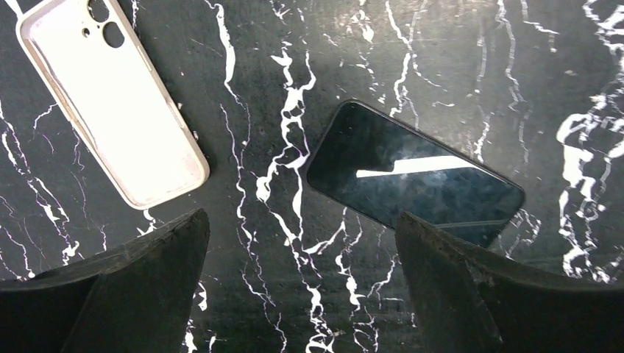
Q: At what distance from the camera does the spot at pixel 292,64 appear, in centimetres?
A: Depth: 21.1 cm.
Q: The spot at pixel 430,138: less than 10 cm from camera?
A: No.
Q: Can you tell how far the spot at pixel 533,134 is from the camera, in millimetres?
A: Somewhere near 211 mm.
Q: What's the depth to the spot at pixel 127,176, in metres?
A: That's 0.253 m.
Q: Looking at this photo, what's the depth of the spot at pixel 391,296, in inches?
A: 10.6 in from the camera.
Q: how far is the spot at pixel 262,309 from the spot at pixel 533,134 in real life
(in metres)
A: About 0.255 m, straight-line.
